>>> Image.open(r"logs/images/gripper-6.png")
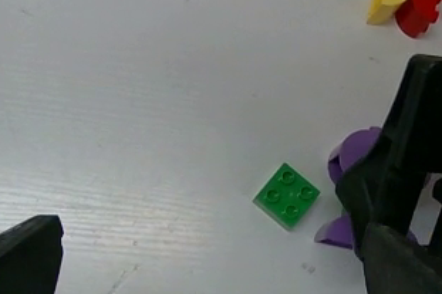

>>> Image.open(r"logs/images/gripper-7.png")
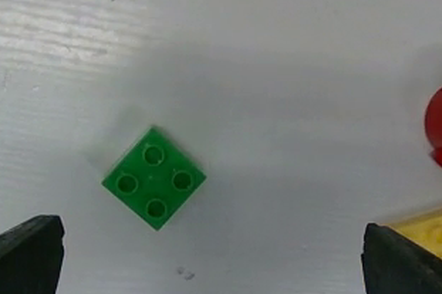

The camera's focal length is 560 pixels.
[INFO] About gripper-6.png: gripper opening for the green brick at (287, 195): 1.3 inches
